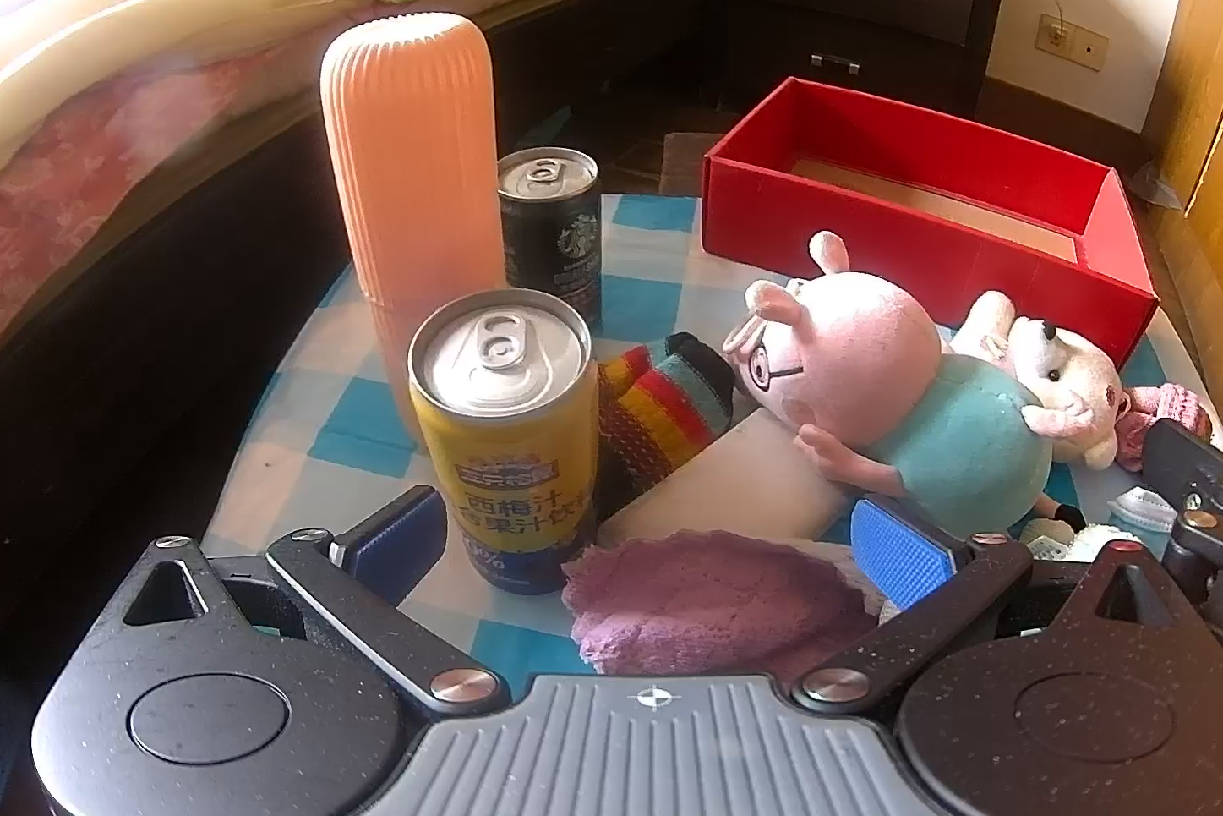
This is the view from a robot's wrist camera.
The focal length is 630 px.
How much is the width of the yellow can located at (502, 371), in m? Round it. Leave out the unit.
0.05
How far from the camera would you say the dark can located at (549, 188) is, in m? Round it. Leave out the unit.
0.28
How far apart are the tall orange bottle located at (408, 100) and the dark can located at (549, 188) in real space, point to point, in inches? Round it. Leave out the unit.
5
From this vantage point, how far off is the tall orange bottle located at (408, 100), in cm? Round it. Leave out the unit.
16
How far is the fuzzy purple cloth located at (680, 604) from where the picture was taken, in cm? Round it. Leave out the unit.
20
